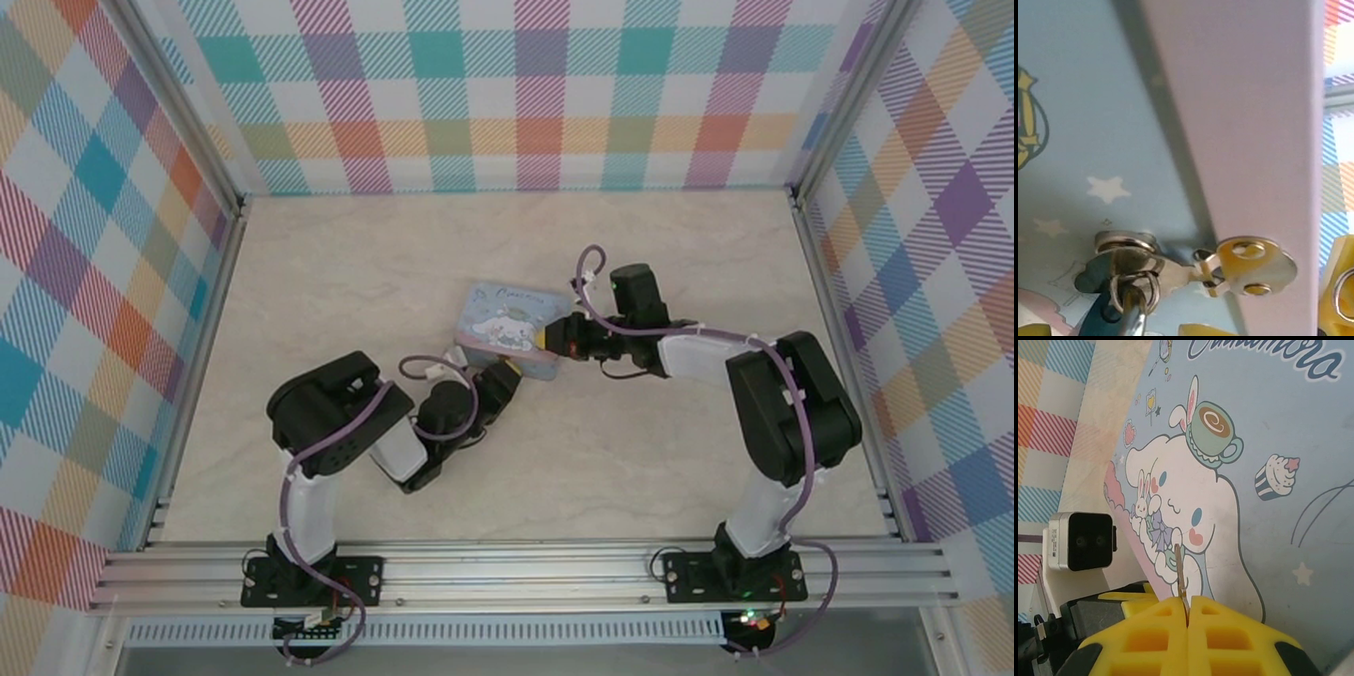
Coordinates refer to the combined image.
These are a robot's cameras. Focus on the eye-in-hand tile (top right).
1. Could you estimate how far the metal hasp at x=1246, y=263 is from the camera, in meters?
Around 0.074m.
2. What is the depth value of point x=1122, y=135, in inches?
Point x=1122, y=135 sits about 2.1in away.
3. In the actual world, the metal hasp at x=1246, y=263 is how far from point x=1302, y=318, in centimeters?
~3.3cm
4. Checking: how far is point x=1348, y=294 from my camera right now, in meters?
I'd say 0.123m.
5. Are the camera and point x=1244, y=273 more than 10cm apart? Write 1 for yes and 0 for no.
0
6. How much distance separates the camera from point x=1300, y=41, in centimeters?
Somewhere near 4.3cm.
